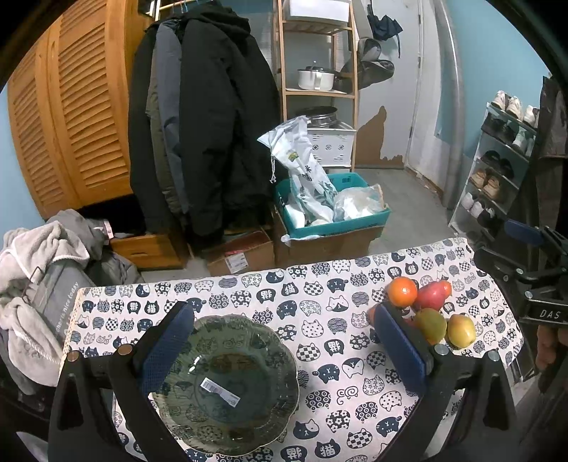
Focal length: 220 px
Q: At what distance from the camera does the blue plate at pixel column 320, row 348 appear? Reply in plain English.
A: This image doesn't seem to have a blue plate in it.
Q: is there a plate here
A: Yes.
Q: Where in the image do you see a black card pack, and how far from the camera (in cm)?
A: I'd need a view that shows the black card pack, and this one doesn't.
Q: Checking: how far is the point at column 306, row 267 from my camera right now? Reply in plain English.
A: Around 46.7 cm.
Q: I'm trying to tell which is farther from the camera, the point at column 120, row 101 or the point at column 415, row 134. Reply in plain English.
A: The point at column 415, row 134.
